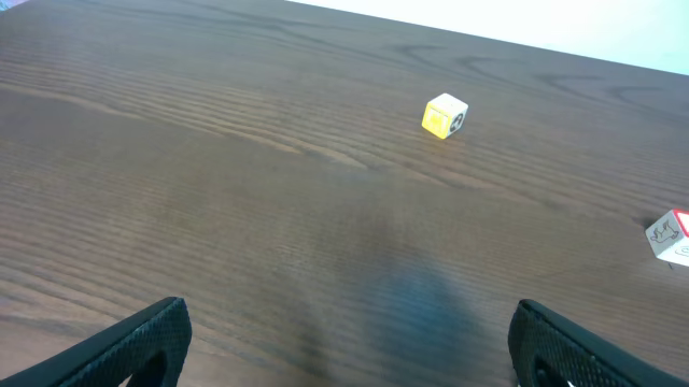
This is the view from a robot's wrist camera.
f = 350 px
the cube at (446, 109) offset from gripper (L/R) (centimeters): right: 9.6
